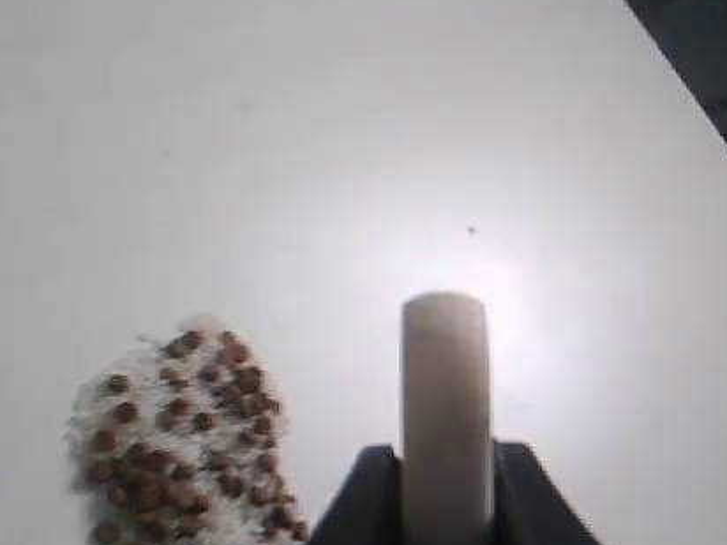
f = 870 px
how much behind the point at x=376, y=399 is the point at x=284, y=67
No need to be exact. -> ~8 cm.
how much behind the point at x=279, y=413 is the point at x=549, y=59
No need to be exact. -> ~35 cm.
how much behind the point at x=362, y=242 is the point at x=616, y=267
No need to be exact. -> ~16 cm.
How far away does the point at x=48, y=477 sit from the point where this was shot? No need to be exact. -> ~30 cm.
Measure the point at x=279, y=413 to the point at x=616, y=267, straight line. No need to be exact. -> ~34 cm.
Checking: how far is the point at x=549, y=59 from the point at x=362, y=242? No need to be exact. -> ~34 cm.
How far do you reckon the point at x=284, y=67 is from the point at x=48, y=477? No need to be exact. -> ~27 cm.
